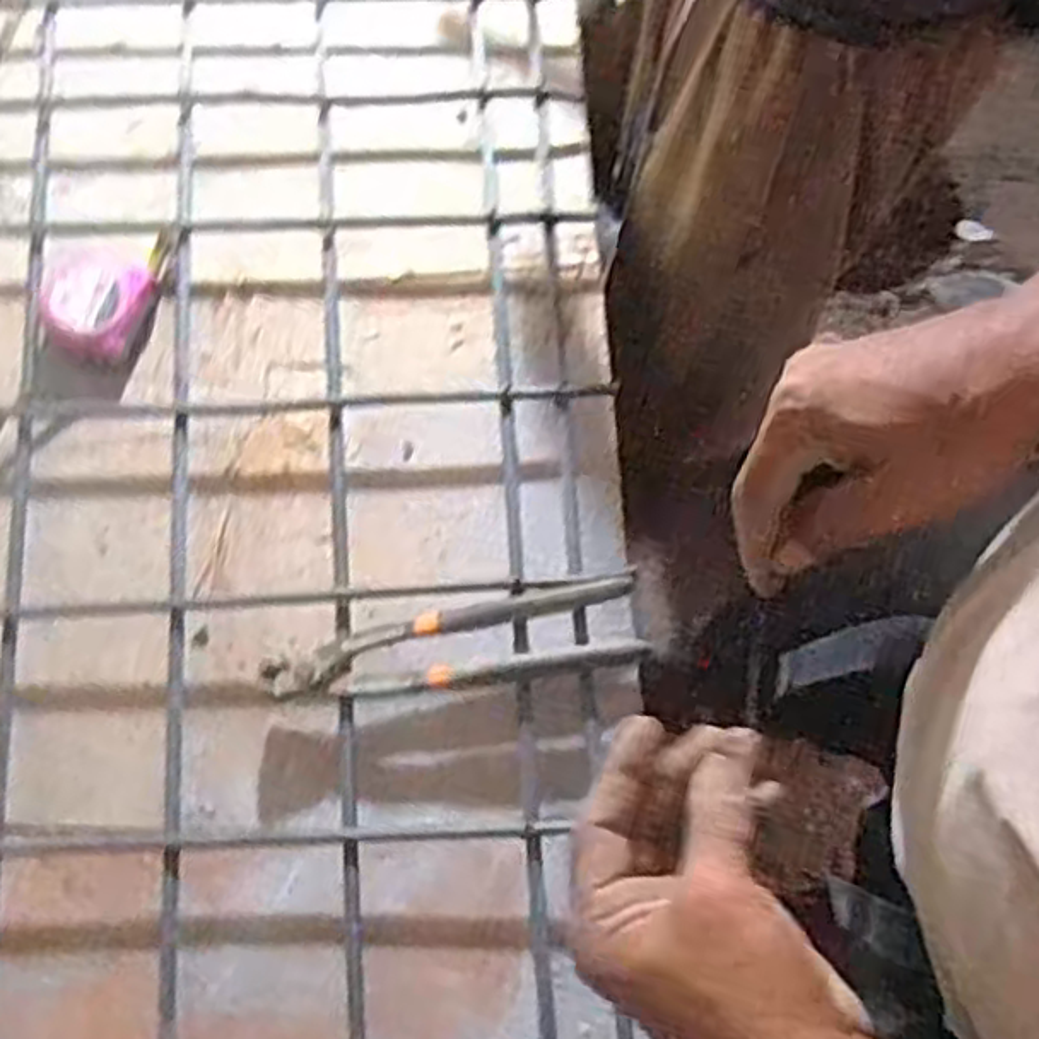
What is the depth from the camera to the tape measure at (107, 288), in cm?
70.3
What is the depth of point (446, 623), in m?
0.611
